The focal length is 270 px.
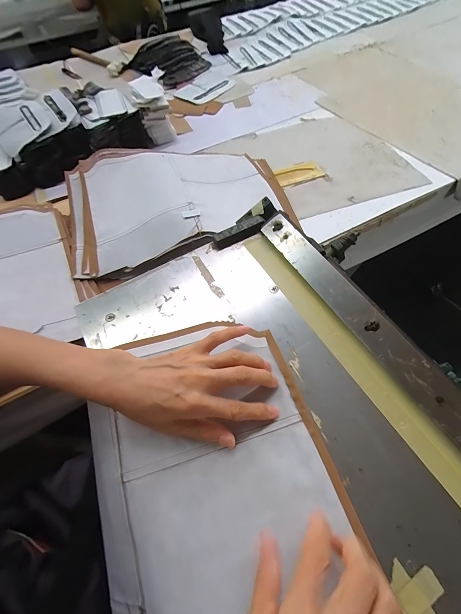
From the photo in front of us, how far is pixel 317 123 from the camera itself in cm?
80.3

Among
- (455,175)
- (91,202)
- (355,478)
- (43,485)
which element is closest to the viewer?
(355,478)

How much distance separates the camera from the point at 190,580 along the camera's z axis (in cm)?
22.6

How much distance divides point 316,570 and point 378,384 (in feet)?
0.583

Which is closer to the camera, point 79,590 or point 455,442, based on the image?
point 455,442

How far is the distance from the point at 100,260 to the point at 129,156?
0.290 metres

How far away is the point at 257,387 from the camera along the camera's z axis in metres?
0.295

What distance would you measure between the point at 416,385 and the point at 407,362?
2.4 centimetres

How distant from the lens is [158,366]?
266 millimetres

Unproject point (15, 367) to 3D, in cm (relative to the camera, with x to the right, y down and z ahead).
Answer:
(-20.6, 5.8, 26.3)

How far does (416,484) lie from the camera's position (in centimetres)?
24.7

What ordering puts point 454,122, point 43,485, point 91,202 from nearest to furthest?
point 43,485, point 91,202, point 454,122

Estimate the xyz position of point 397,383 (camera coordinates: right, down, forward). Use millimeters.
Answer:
(175, 81, 286)

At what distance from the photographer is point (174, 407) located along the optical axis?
9.69 inches

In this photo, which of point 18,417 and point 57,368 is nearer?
point 57,368

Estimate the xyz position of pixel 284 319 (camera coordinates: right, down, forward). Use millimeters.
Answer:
(66, 16, 337)

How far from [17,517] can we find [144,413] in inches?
12.57

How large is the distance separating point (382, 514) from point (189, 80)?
127.2 cm

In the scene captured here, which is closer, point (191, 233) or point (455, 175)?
point (191, 233)

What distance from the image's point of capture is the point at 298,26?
1.172 meters

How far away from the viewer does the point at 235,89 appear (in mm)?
930

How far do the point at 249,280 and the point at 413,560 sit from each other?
0.310 meters

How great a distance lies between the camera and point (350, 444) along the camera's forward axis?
0.267m
